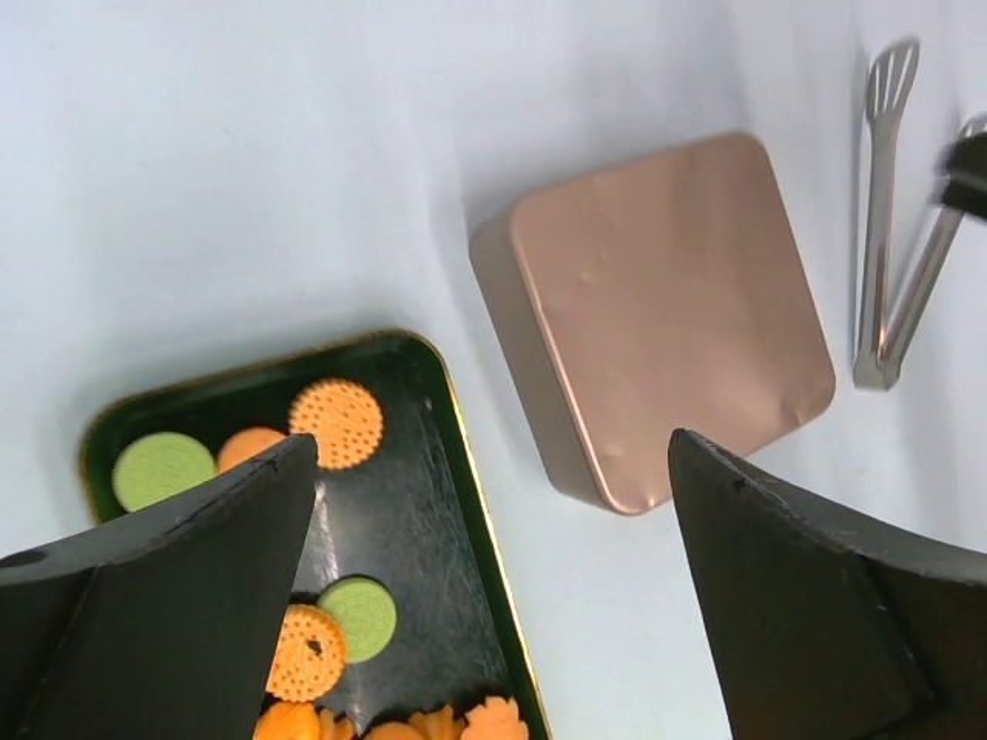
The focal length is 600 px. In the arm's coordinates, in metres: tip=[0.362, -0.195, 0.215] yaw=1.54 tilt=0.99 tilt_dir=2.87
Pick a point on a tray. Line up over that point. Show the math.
Tray: pixel (398, 520)
Spot straight below the gripper: (374, 428)
Offset right in the image ~ 0.016 m
Offset up in the image ~ -0.053 m
Image right, in the arm's axes = (cos(yaw), sin(yaw)) = (cos(1.54), sin(1.54)) = (0.031, 1.000)
Image up, in the arm's axes = (-sin(yaw), cos(yaw)) = (-1.000, 0.031)
Move = offset right * image right + offset up * image up = 0.016 * (0.031, 1.000) + (-0.053) * (-1.000, 0.031) = (0.053, 0.014) m
Goal = tip + move = (0.362, -0.195) + (0.053, 0.014) = (0.415, -0.181) m
Length of the move = sqrt(0.053**2 + 0.014**2) = 0.055 m
Already lined up (within 0.02 m)? 0.055 >= 0.02, so no
